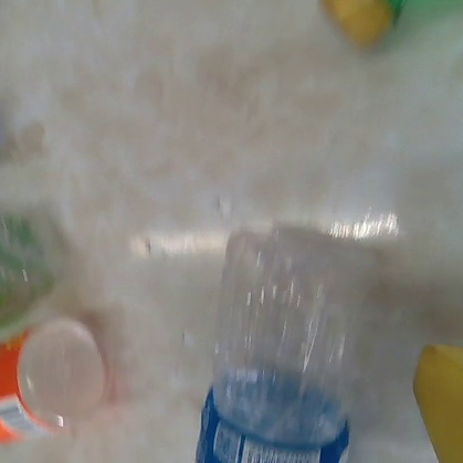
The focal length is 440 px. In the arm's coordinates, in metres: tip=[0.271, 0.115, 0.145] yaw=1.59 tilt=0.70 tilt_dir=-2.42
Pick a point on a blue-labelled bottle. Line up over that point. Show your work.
Blue-labelled bottle: pixel (280, 376)
Where the gripper would land: (331, 291)
Gap right in the picture: about -0.024 m
Gap up in the picture: about -0.041 m
Picture right, in the arm's axes = (cos(yaw), sin(yaw)) = (cos(1.59), sin(1.59)) = (-0.019, 1.000)
Picture up, in the arm's axes = (-sin(yaw), cos(yaw)) = (-1.000, -0.019)
Move = gap right * picture right + gap up * picture up = -0.024 * (-0.019, 1.000) + (-0.041) * (-1.000, -0.019) = (0.041, -0.023) m
Goal = tip + move = (0.271, 0.115) + (0.041, -0.023) = (0.312, 0.092) m
Distance to move = sqrt(0.041^2 + (-0.023)^2) = 0.047 m
Lined up before the move (within 0.02 m)? 0.047 >= 0.02, so no
